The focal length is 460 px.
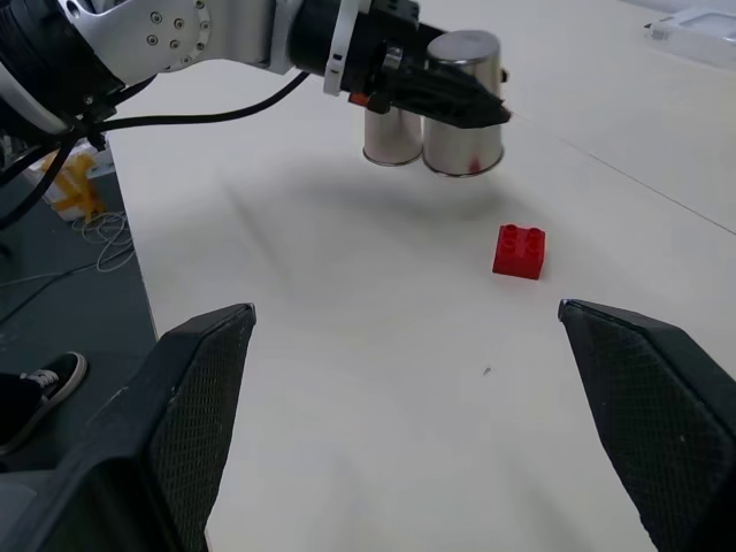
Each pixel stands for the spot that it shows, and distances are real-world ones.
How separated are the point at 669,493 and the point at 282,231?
0.31 m

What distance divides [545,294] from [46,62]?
311 mm

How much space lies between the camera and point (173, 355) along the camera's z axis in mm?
70

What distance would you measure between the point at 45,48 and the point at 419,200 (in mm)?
254

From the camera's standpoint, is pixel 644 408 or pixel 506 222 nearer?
pixel 644 408

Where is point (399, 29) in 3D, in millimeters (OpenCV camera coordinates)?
(22, -137, 251)

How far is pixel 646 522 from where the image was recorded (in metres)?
0.07

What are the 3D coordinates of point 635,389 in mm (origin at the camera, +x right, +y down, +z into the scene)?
(47, 20, 76)

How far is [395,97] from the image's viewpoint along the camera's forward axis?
0.26m

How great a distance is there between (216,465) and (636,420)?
7.2 cm

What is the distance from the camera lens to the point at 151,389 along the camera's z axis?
2.50 inches

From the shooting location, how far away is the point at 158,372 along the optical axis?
0.07 metres

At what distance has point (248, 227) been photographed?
0.36 metres

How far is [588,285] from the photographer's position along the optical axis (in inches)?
11.53

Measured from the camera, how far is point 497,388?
0.24 m

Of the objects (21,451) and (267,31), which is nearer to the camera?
(267,31)

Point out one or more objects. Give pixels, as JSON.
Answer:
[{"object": "silvery metal cup", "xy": [466, 146]}]
